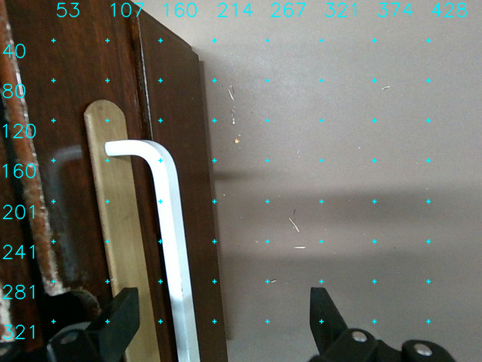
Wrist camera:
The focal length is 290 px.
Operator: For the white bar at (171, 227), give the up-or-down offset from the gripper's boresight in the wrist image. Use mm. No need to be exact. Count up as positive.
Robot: +42
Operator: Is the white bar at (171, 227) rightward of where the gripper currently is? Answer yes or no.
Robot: No
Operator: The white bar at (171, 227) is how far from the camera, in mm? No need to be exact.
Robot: 149
